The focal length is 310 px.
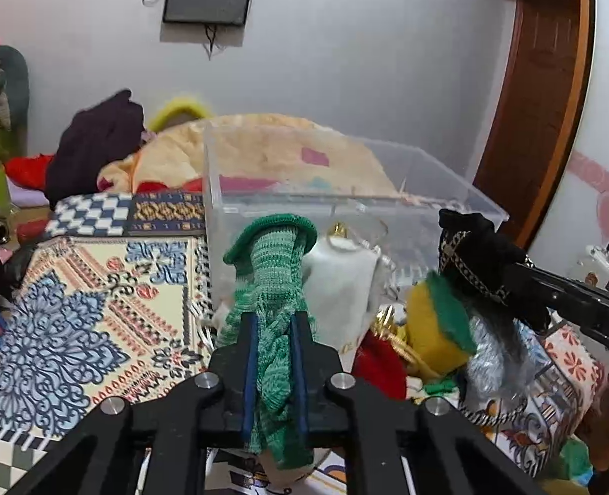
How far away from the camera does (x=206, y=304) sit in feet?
0.637

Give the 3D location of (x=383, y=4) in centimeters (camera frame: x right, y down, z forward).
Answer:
(49.0, -137.4, 130.6)

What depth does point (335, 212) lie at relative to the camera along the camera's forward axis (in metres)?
0.172

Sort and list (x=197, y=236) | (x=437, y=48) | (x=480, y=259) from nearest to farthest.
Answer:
(x=480, y=259) < (x=197, y=236) < (x=437, y=48)

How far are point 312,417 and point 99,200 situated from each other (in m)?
0.296

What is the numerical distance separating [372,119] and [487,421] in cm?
184.5

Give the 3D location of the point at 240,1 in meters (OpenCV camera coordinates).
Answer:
(-0.266, -1.151, 1.073)

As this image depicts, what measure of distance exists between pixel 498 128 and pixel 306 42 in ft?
5.162

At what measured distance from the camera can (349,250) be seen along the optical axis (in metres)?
0.161

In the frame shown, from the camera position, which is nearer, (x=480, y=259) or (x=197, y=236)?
(x=480, y=259)

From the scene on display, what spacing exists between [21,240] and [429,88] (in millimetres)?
2185

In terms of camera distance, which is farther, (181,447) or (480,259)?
(480,259)

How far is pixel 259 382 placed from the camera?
98 millimetres

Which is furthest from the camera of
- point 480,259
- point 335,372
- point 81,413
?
point 480,259

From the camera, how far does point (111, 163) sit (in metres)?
0.611

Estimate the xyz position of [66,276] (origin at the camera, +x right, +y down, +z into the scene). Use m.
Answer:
(-0.176, 0.023, 0.178)

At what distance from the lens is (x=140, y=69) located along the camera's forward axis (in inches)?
45.71

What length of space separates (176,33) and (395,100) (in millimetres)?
1314

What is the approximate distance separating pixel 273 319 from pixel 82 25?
1.706 meters

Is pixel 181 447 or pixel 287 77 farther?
pixel 287 77

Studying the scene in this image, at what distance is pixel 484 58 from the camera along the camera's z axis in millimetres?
1670

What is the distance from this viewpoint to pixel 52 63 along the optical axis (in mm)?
928

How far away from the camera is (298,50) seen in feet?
4.488
